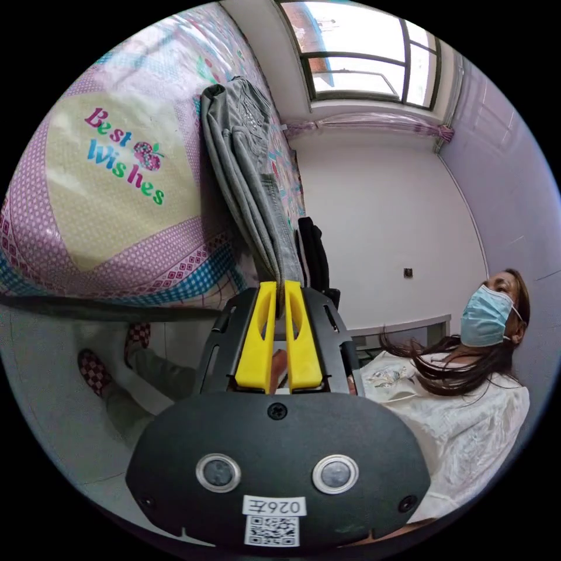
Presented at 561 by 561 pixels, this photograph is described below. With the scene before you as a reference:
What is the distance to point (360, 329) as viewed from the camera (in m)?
1.36

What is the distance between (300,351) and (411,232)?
1852 millimetres

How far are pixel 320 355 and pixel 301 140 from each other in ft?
7.43

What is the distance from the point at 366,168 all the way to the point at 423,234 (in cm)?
96.2

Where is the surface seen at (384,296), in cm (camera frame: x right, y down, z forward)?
(91.7, 10.1, 134.0)

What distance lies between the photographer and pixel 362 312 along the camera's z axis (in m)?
1.37

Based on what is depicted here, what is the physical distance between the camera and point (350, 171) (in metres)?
1.50

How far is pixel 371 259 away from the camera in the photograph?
1.39 metres

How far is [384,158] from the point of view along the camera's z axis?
140.0 centimetres

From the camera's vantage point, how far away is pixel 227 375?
63 millimetres

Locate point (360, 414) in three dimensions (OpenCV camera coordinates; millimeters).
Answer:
(26, 45, 43)

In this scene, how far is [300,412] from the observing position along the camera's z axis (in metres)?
0.04

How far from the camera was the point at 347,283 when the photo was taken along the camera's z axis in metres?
1.43

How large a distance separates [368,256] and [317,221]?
0.61m

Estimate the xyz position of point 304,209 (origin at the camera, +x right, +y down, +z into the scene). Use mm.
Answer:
(204, -778, 1582)

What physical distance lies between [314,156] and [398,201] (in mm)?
1098

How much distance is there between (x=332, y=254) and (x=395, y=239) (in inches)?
26.10

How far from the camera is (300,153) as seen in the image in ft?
5.42
